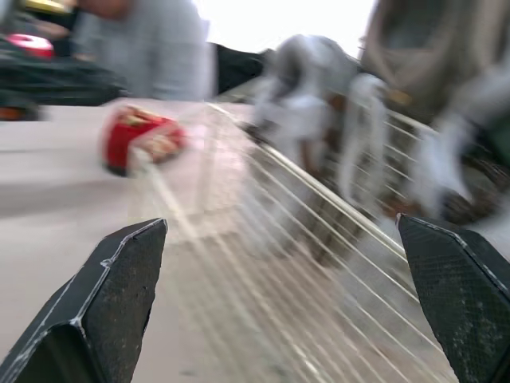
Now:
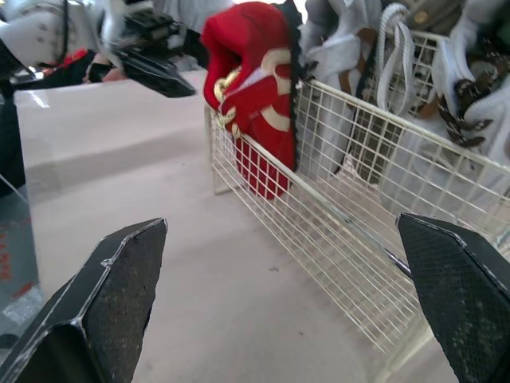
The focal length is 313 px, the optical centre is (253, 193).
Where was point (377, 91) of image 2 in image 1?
[341, 170]
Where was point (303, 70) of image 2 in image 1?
[255, 130]
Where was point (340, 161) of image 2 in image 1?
[289, 240]
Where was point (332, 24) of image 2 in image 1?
[300, 83]
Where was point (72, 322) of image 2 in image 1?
on the gripper
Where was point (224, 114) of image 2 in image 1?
moved
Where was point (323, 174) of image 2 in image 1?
[268, 252]
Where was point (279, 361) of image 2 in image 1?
out of view
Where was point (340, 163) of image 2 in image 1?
[289, 243]
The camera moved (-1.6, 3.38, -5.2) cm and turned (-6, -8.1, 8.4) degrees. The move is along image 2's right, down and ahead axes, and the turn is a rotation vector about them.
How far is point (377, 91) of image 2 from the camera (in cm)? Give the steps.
Match in image 1: (341, 170)
Lens distortion: small
With the camera's turn undone = (341, 170) rotated by (6, 8.1, -8.4) degrees = (386, 118)
Disparity in y = 118 - 91 = 27 px
Pixels from centre = 118 - 193 = -75 px
Depth = (focal length * move down - pixels from centre * move ahead) / disparity = (313 * 3.38 - (-75) * (-5.2)) / 27 = (1057.94 - 390) / 27 = 667.94 / 27 = 24.7 cm
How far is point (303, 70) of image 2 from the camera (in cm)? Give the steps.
Match in image 1: (255, 130)
Lens distortion: small
With the camera's turn undone = (255, 130) rotated by (6, 8.1, -8.4) degrees = (288, 91)
Disparity in y = 91 - 70 = 21 px
Pixels from centre = 91 - 193 = -102 px
Depth = (focal length * move down - pixels from centre * move ahead) / disparity = (313 * 3.38 - (-102) * (-5.2)) / 21 = (1057.94 - 530.4) / 21 = 527.54 / 21 = 25.1 cm
